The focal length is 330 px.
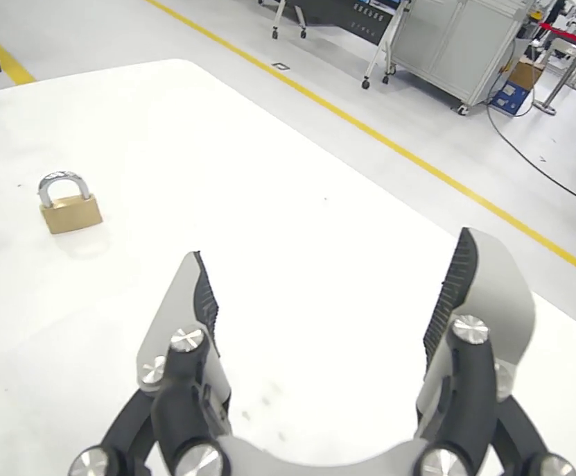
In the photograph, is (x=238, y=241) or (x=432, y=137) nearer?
(x=238, y=241)

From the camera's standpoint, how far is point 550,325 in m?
0.361

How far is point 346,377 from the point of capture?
0.279 metres

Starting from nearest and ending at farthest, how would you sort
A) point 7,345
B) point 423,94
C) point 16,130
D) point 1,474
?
point 1,474 < point 7,345 < point 16,130 < point 423,94

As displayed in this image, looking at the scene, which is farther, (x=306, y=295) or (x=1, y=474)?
(x=306, y=295)

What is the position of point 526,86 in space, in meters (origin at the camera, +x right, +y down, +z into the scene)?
(2.371, -1.514, 3.064)

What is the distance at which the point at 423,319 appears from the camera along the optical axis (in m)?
0.334

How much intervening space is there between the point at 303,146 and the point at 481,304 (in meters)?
0.459

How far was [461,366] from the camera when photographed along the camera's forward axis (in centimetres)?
7.4

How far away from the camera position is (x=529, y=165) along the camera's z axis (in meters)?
2.453

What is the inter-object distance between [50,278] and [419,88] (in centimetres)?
348.6

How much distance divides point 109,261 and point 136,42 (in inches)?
110.18

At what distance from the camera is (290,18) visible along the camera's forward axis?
3.678m

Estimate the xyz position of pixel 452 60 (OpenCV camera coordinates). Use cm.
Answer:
(145.5, -156.6, 278.0)

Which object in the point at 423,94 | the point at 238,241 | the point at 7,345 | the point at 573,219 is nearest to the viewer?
the point at 7,345

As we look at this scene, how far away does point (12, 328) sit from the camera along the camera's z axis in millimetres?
259

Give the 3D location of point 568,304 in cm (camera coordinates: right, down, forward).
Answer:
(138.0, 32.4, 148.3)

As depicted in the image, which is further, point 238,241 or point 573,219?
point 573,219

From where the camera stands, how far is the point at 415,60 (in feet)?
9.749

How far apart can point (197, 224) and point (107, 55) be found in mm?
2510

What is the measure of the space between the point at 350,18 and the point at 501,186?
189.8 cm

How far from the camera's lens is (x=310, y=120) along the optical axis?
2.202 m

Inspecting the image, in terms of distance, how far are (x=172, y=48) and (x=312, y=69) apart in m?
1.119
